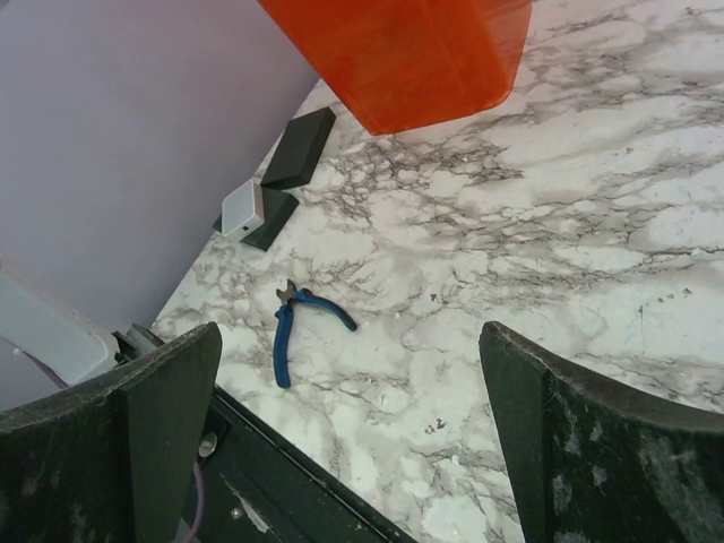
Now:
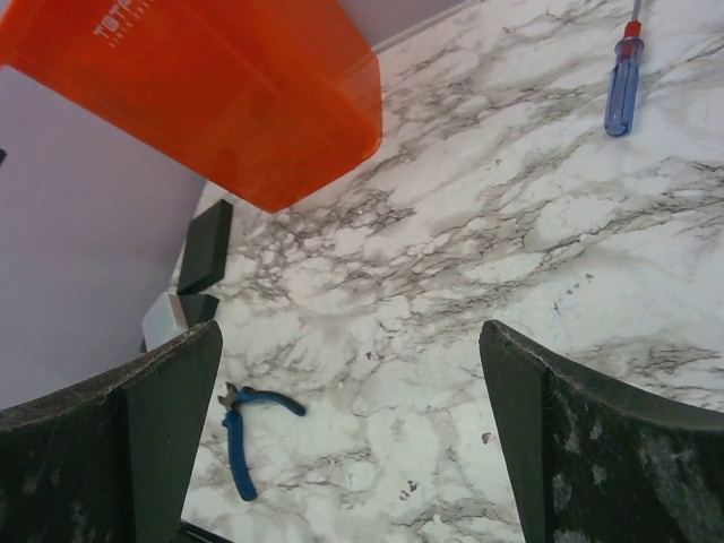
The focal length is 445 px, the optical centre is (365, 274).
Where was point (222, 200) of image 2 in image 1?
[327, 108]
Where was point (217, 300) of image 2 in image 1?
[298, 202]
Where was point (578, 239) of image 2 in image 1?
[690, 252]
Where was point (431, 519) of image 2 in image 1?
[449, 458]
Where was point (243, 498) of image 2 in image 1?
[278, 384]
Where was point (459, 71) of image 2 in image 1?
[618, 44]
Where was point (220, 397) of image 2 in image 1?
[278, 290]
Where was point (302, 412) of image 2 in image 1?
[353, 327]
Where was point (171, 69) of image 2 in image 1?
out of view
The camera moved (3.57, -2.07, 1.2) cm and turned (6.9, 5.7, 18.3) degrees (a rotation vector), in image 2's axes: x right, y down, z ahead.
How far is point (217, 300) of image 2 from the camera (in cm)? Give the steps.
Match in image 1: (298, 202)
Lens distortion: small
Without the rotation = (298, 202) rotated by (-6.9, -5.7, -18.3) degrees = (242, 286)
Shift in x = 242 - 217 = 25 px
Pixels from centre = 242 - 365 = -123 px
Depth = (focal length * move right - pixels from centre * move ahead) / shift = (445 * 3.57 - (-123) * 1.2) / 25 = (1588.65 - (-147.6)) / 25 = 1736.25 / 25 = 69.5 cm
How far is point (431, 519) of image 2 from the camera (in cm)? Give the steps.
Match in image 1: (449, 458)
Lens distortion: small
Without the rotation = (449, 458) rotated by (-6.9, -5.7, -18.3) degrees = (472, 488)
Shift in x = 472 - 431 = 41 px
Pixels from centre = 472 - 365 = 107 px
Depth = (focal length * move right - pixels from centre * move ahead) / shift = (445 * 3.57 - 107 * 1.2) / 41 = (1588.65 - 128.4) / 41 = 1460.25 / 41 = 35.6 cm
